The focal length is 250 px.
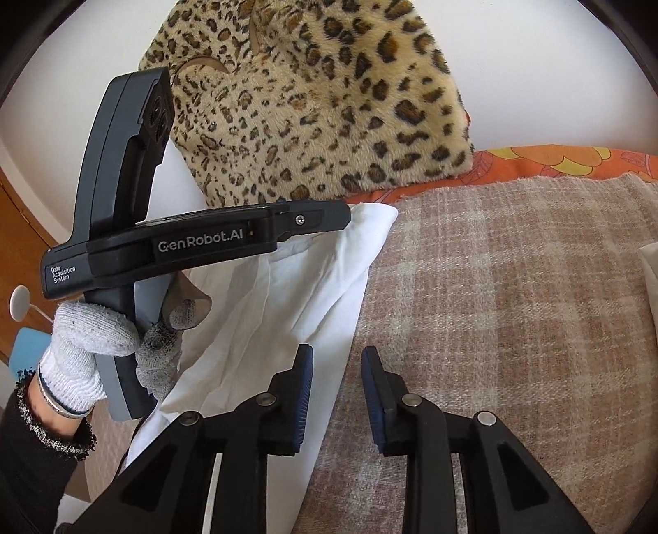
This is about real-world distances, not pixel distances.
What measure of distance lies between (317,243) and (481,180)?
0.467 ft

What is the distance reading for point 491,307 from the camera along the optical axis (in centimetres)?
10.8

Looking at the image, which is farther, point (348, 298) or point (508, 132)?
point (508, 132)

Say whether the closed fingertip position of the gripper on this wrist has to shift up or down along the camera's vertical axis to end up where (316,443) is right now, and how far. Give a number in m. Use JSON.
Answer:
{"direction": "down", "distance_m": 0.043}

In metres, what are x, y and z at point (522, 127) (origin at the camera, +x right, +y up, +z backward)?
(0.227, 0.189, -0.194)

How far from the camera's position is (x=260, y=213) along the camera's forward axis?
0.089 metres

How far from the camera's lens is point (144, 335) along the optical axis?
110 millimetres

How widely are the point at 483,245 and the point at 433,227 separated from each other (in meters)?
0.038

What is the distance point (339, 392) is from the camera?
0.124 meters

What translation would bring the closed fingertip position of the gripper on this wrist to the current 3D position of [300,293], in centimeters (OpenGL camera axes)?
(-2.1, 3.1, -3.6)

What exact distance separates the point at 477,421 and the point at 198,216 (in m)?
0.115

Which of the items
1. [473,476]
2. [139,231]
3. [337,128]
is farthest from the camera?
[337,128]

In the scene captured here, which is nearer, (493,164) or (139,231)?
(139,231)

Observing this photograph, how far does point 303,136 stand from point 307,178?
1.76 inches

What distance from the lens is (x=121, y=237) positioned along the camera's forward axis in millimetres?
66

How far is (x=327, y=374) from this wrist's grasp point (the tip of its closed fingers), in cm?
1.2

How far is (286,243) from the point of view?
0.209m

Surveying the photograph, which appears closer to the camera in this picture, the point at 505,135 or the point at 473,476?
the point at 473,476

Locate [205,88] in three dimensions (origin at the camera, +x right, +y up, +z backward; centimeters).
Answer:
(-15.4, 24.2, -21.4)

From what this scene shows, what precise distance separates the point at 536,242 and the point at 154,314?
0.712 feet

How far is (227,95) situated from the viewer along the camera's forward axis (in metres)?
0.215

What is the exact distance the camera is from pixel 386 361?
0.123 m

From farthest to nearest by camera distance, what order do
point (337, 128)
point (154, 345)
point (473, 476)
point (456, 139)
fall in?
point (337, 128)
point (456, 139)
point (154, 345)
point (473, 476)

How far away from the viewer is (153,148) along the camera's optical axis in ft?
0.318

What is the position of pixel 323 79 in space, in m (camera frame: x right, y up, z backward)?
(-0.007, 0.186, -0.174)

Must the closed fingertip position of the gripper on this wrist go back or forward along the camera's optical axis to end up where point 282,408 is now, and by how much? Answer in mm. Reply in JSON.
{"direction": "back", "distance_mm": 51}

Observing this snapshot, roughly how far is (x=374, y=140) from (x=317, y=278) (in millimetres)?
130
